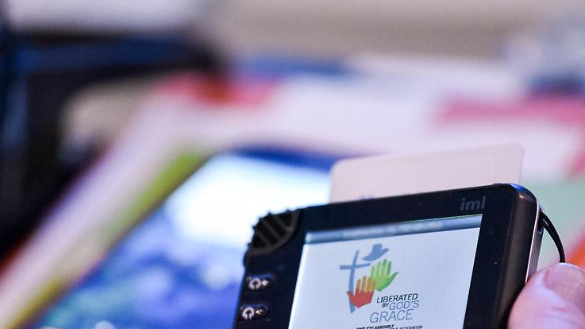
[request] How far away from the viewer does the white card in device slot sit? I need it in centimetres. Digits only.
[reply] 38.4
[request] How far do you reckon the spot at pixel <156, 303> is from the white card in device slot at <424, 172>? I need it in centimetres. Digits only.
[reply] 14.6
[request] What's the distance from my viewpoint to the phone screen at <161, 287>? I need it in centimetres. Digits only.
[reply] 50.6
[request] Okay, the spot at pixel <40, 165> versus the spot at pixel <156, 303>: which one's closer to the camera?
[reply] spot at pixel <156, 303>
